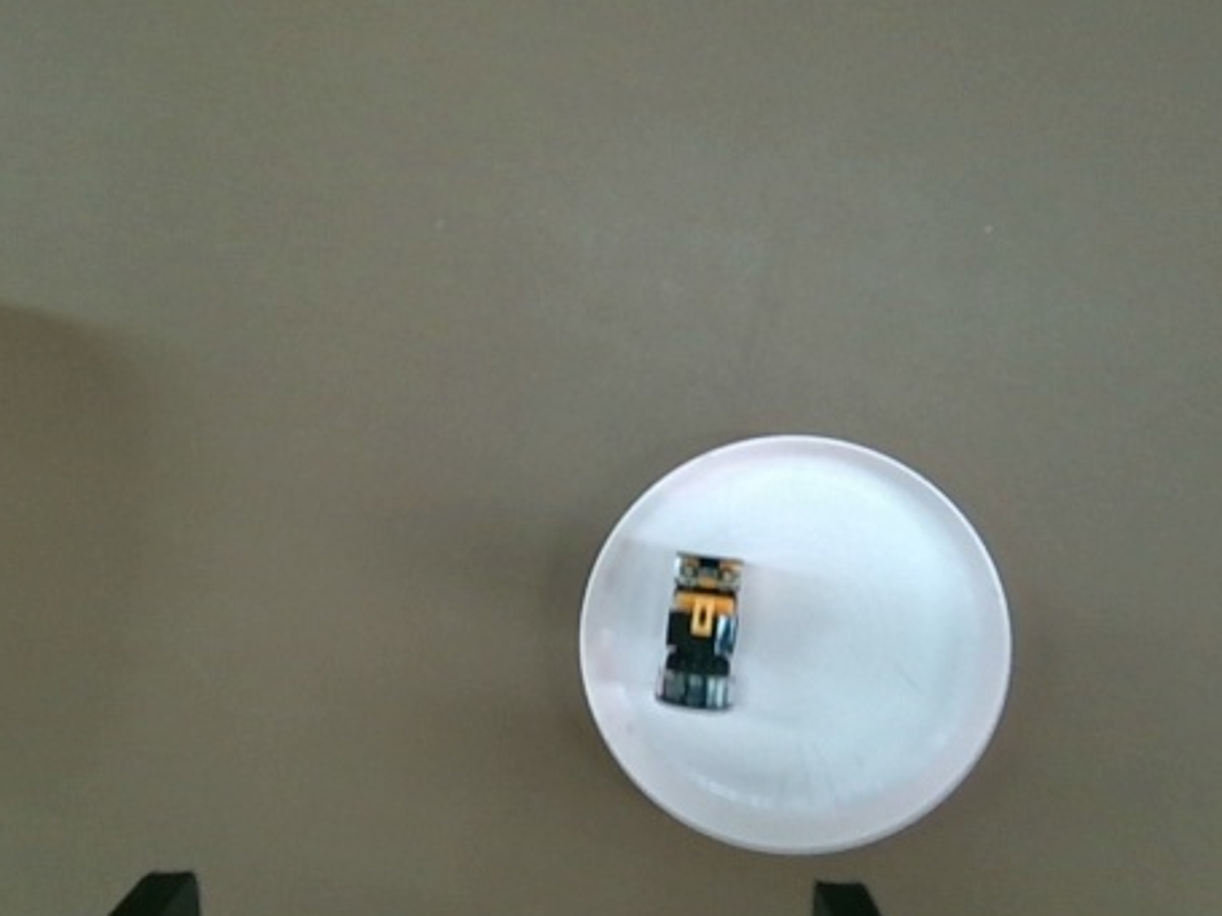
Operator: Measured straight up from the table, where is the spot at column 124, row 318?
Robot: about 0.000 metres
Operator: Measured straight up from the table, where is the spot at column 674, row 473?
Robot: about 0.016 metres
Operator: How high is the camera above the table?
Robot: about 0.471 metres
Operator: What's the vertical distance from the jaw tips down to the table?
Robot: about 0.319 metres
